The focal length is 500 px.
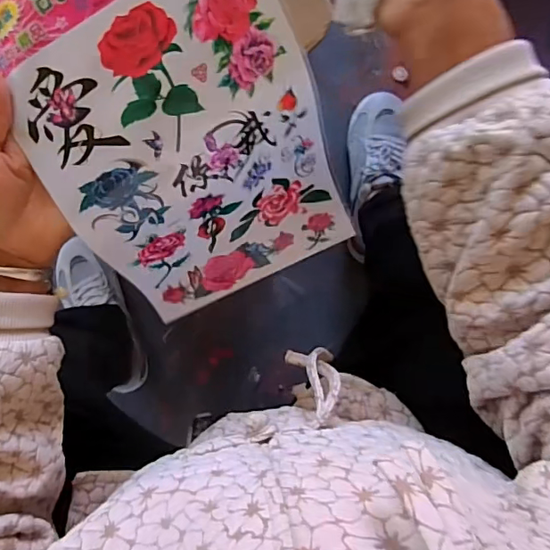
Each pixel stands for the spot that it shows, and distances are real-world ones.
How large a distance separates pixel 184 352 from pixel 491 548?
62.1cm

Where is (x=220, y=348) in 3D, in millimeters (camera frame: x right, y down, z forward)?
(-90, 110, 776)

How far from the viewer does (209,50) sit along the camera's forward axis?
0.269m

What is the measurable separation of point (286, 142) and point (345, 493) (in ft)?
0.672

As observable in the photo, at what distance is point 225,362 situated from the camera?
0.776 metres

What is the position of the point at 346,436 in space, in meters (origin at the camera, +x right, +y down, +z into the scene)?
(0.036, 0.089, 0.302)

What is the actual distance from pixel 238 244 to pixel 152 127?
134mm

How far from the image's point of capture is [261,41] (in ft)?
0.900

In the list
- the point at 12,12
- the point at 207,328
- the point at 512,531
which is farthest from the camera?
the point at 207,328

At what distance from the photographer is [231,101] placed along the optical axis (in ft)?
0.936

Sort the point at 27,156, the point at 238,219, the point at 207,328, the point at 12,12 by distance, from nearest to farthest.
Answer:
the point at 12,12 < the point at 27,156 < the point at 238,219 < the point at 207,328

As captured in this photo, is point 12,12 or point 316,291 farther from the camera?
point 316,291

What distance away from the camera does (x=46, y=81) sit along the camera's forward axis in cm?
25.8

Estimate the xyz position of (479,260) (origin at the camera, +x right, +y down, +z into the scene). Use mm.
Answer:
(106, -9, 301)

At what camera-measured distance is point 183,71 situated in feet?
0.887

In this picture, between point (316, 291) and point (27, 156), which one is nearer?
point (27, 156)

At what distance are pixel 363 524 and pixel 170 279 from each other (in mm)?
228

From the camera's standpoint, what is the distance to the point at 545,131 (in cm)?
27.8

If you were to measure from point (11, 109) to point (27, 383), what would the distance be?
0.162m

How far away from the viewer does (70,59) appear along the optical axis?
0.256 m

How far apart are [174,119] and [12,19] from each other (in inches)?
4.11

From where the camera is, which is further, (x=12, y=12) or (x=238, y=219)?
(x=238, y=219)

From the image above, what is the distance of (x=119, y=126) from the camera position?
0.275 metres
